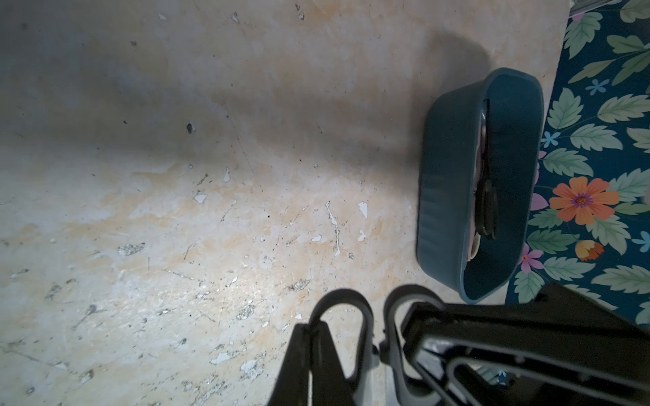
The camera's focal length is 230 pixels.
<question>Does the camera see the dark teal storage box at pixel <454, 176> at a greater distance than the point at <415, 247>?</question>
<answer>No.</answer>
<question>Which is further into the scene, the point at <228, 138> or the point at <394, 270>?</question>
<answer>point at <394, 270></answer>
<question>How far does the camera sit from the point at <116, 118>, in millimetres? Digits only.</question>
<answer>136</answer>
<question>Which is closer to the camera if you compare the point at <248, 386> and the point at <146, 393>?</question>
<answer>point at <146, 393></answer>
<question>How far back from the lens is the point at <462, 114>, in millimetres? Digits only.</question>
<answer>227</answer>
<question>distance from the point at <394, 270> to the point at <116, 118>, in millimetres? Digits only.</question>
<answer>297</answer>
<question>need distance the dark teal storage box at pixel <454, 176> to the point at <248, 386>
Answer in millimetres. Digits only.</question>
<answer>278</answer>
